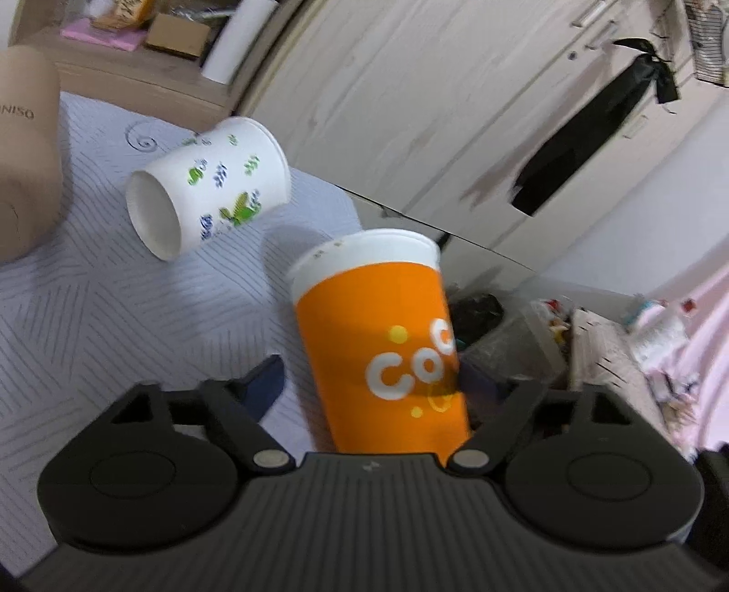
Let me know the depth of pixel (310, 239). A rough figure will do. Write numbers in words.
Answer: Twenty-six centimetres
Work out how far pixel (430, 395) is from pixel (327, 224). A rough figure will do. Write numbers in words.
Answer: Nineteen centimetres
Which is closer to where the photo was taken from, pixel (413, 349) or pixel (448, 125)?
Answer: Pixel (413, 349)
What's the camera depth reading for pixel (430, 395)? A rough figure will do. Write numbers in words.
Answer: Fourteen centimetres
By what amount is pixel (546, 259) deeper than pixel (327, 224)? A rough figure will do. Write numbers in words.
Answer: Eighty-four centimetres
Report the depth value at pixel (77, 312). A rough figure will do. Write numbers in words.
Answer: Eleven centimetres
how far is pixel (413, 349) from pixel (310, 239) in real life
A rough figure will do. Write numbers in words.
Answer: Fifteen centimetres
